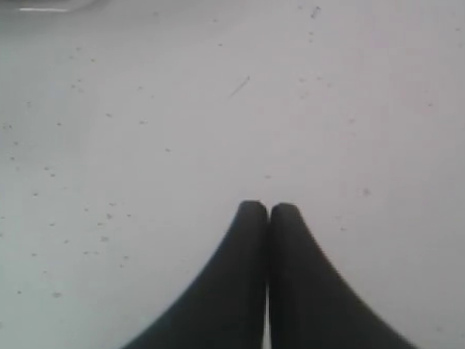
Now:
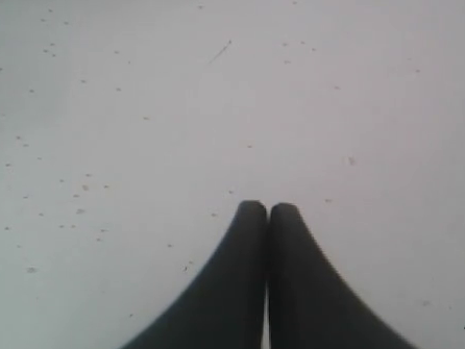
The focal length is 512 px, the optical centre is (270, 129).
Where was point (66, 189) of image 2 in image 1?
[90, 217]
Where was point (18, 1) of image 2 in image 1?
[47, 39]
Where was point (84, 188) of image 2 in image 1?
[108, 216]
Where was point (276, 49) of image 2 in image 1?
[292, 84]
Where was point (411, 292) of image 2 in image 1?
[423, 319]
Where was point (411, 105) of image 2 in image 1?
[421, 138]
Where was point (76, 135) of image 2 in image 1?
[101, 166]
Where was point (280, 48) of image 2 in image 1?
[296, 83]
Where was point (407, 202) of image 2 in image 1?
[418, 232]
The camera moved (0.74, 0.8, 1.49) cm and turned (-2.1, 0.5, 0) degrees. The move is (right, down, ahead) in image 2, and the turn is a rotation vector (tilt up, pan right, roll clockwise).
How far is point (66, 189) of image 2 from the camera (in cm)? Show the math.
Same point in image 1: (90, 217)
Lens distortion: small
Corrected for the turn = (90, 217) rotated by (2.1, -0.5, 0) degrees = (86, 198)
Shift in x = 86 - 66 = 20 px
Pixels from centre = 86 - 270 = -184 px
Depth = (focal length · move right - pixels from centre · move ahead) / shift = (512 · 0.74 - (-184) · 1.49) / 20 = (378.88 - (-274.16)) / 20 = 653.04 / 20 = 32.7 cm
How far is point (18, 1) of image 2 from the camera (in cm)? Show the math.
Same point in image 1: (47, 39)
Lens distortion: small
Corrected for the turn = (47, 39) rotated by (2.1, -0.5, 0) degrees = (40, 19)
Shift in x = 40 - 18 = 22 px
Pixels from centre = 40 - 270 = -230 px
Depth = (focal length · move right - pixels from centre · move ahead) / shift = (512 · 0.74 - (-230) · 1.49) / 22 = (378.88 - (-342.7)) / 22 = 721.58 / 22 = 32.8 cm
